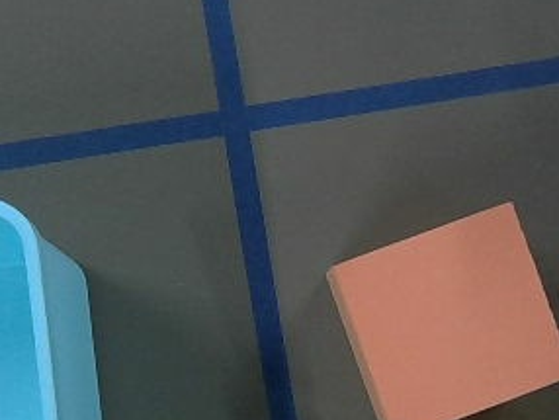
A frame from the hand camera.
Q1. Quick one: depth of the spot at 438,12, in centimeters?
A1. 36.2cm

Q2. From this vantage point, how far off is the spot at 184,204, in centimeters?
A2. 35.5cm

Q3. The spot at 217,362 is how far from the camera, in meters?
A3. 0.349m

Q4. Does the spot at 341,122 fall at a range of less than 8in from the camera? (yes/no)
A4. no

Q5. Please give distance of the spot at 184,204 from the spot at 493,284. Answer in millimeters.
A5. 126mm

